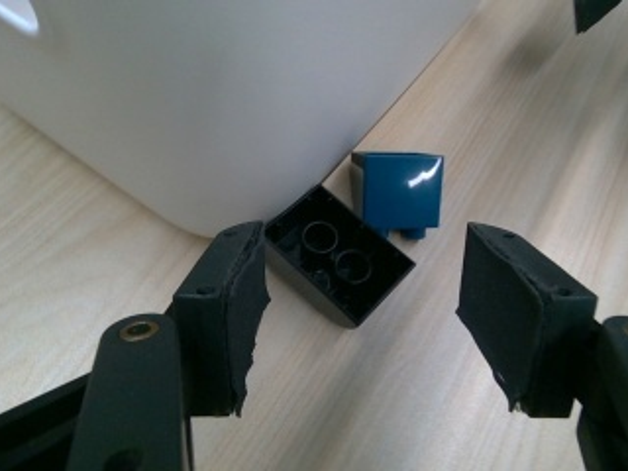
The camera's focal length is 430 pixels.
Along the viewing direction, how far away is the small black plastic building brick near x=340, y=258? Tell me briefly.
Around 15.0 cm.
What distance is the dark blue sloped plastic brick near x=399, y=191 from the camera at? Tell me briefly.
It's roughly 16.5 cm from the lens.
Please determine how far apart the small black plastic building brick near x=340, y=258 and the dark blue sloped plastic brick near x=399, y=191 are. Tell me briefly.
I'd say 3.8 cm.
Could you estimate how far pixel x=623, y=183 is from the camera? Tell me briefly.
Roughly 20.6 cm from the viewpoint.
When you look at this picture and think about how far things are from the camera, which would you say is nearer, pixel x=383, y=248 or pixel x=234, y=181? Tell me briefly.
Pixel x=234, y=181 is closest.
I need the actual distance from pixel x=593, y=199 to pixel x=44, y=106, not the on-screen one. Tell me briefly.
Roughly 23.4 cm in a straight line.
